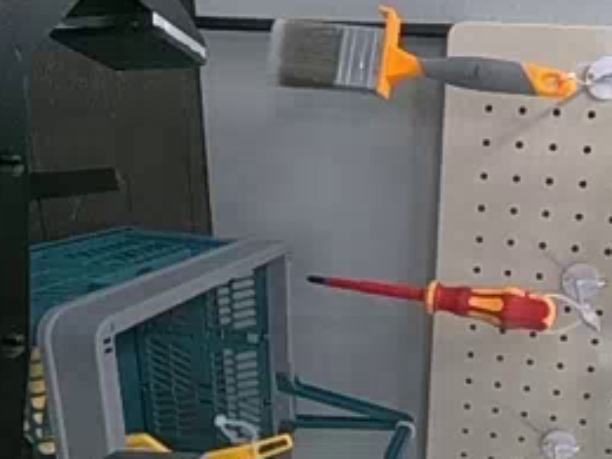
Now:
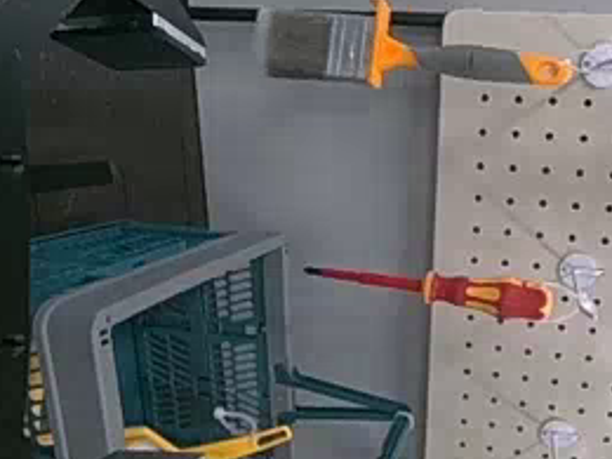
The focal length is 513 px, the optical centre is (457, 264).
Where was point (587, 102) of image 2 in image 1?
[590, 114]
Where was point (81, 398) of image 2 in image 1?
[83, 407]
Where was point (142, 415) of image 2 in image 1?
[143, 422]
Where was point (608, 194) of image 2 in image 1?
[611, 205]
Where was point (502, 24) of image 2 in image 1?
[507, 36]
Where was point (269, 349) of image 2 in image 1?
[271, 357]
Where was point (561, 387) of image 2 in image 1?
[563, 397]
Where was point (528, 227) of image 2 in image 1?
[531, 237]
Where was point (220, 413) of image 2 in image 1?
[221, 420]
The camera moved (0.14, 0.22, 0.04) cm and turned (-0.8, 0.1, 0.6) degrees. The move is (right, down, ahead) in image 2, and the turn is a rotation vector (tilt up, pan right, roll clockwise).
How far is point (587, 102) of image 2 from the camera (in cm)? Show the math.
Same point in image 1: (590, 114)
Lens distortion: small
Without the rotation = (590, 114) rotated by (0.8, -0.1, -0.6) degrees = (588, 105)
Shift in y = 105 − 102 = 3 px, too small to triangulate
Depth ≈ 42.8 cm
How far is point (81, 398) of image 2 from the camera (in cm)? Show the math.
Same point in image 1: (83, 407)
Lens distortion: small
Without the rotation = (83, 407) rotated by (0.8, -0.1, -0.6) degrees = (85, 403)
Shift in y = 403 − 398 = 5 px, too small to triangulate
Depth ≈ 23.5 cm
